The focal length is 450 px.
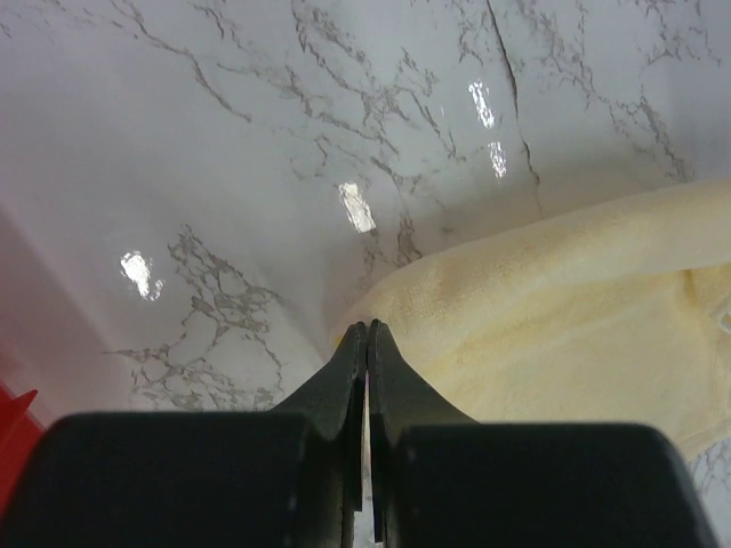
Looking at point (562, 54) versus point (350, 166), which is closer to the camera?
point (350, 166)

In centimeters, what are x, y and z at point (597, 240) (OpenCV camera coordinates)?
(8.8, -1.4, 17.4)

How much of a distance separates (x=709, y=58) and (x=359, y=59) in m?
0.20

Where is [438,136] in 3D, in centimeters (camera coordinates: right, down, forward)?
(2.8, -5.9, 19.0)

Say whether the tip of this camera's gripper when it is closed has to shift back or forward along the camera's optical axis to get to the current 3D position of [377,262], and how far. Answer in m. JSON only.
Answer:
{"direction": "forward", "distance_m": 0.047}

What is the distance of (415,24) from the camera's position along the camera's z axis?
0.573ft

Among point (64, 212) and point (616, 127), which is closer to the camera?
point (64, 212)

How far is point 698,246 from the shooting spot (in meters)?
0.20

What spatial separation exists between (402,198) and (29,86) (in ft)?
0.44

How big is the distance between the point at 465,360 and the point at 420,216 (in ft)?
0.25

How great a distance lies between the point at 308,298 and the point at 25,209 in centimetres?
10.3

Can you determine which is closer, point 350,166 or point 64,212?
point 64,212

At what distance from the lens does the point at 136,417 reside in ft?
0.11

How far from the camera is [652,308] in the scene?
10.45 inches

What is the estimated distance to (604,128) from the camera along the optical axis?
220 mm

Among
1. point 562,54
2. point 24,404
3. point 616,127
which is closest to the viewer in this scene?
point 24,404

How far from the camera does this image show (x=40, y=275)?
0.500 ft

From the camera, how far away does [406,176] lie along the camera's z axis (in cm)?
19.0

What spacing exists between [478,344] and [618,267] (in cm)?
7.2

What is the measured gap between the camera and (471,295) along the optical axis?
0.529 feet

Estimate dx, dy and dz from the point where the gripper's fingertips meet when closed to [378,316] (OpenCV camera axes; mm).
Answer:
(4, -5, 4)

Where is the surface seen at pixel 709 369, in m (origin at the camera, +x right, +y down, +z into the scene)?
(0.232, 0.064, 0.304)

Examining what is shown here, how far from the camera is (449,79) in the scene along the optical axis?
185 mm

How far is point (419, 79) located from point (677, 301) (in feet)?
0.70

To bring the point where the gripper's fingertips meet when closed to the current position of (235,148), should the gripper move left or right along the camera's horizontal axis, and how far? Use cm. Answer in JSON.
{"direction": "left", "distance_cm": 4.8}

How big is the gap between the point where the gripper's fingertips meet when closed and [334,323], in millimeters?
49

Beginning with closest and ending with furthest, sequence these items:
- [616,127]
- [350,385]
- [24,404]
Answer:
[350,385] → [24,404] → [616,127]
